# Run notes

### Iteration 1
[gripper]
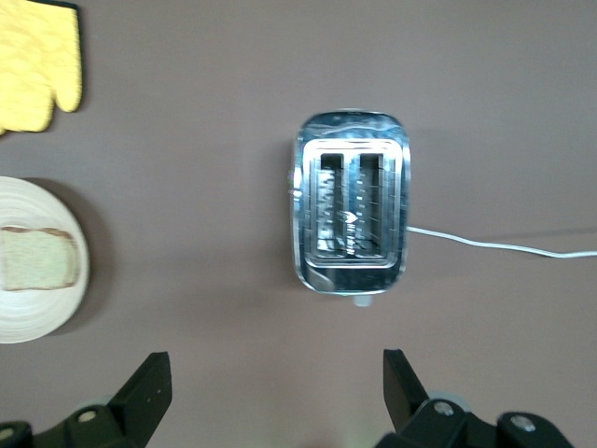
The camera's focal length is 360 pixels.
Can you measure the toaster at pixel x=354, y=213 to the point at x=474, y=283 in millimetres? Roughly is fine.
344 millimetres
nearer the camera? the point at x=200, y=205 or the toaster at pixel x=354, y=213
The toaster at pixel x=354, y=213
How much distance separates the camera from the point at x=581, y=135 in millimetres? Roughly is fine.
644 millimetres

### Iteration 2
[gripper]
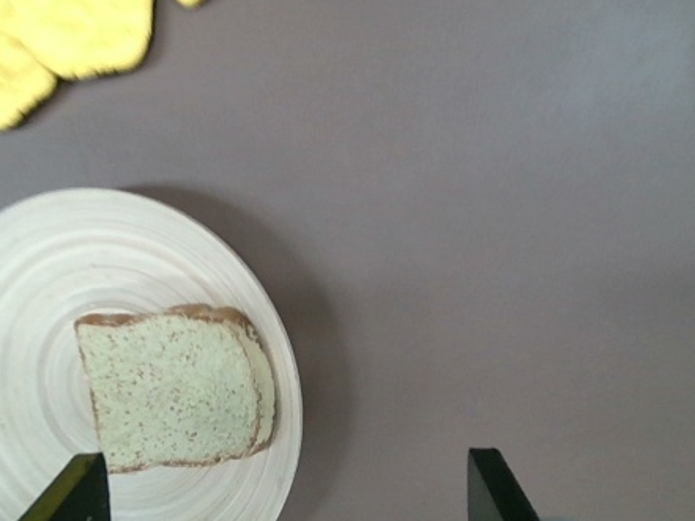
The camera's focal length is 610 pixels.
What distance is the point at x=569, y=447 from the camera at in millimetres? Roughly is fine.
424 millimetres
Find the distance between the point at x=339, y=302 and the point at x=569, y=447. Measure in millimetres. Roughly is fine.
186 millimetres

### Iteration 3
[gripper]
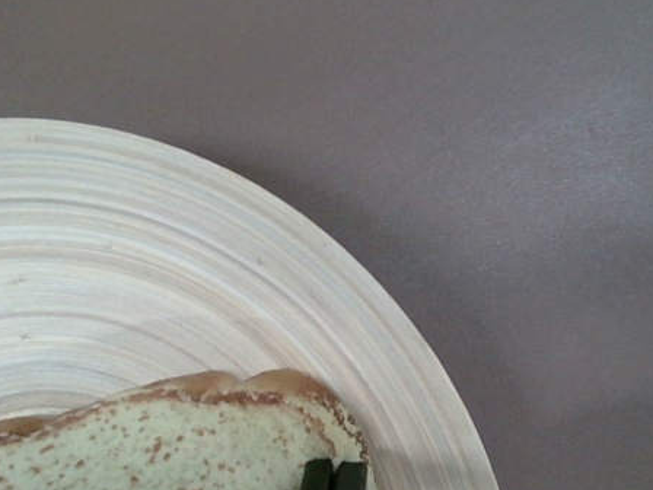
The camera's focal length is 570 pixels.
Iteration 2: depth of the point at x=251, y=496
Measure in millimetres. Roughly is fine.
423 millimetres
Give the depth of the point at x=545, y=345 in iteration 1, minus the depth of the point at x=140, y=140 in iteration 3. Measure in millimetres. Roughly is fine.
519 millimetres
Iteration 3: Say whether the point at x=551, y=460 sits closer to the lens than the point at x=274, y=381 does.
No
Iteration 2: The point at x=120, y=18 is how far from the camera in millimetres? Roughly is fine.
415 millimetres
